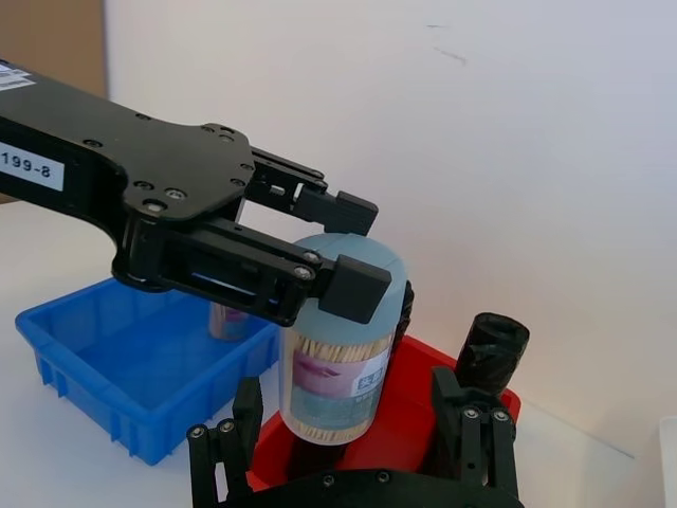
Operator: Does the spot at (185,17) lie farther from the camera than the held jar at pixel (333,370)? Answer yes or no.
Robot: Yes.
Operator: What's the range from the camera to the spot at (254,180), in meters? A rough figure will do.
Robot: ~0.18 m.
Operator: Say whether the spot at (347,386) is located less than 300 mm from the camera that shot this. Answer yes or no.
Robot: Yes.
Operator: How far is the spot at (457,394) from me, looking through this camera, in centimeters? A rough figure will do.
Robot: ~13 cm.
